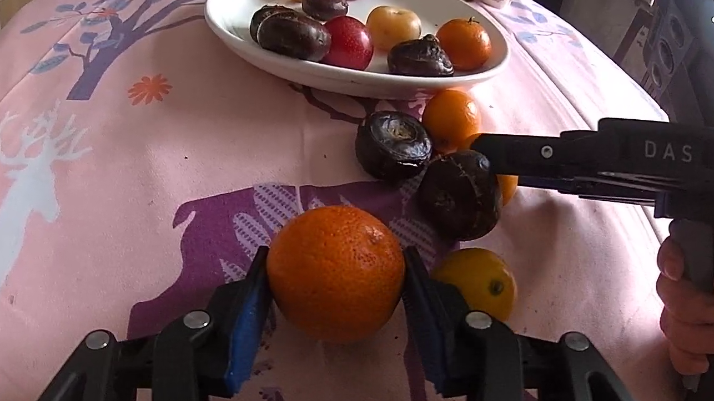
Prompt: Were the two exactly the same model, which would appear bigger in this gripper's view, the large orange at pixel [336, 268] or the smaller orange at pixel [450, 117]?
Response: The large orange.

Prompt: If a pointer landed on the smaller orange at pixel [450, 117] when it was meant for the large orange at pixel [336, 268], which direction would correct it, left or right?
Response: Left.

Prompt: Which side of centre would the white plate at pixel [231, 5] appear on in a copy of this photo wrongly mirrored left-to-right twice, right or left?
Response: Left.

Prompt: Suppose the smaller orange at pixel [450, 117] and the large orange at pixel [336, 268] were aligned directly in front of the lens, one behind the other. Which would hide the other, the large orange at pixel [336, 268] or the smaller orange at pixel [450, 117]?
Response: The large orange.

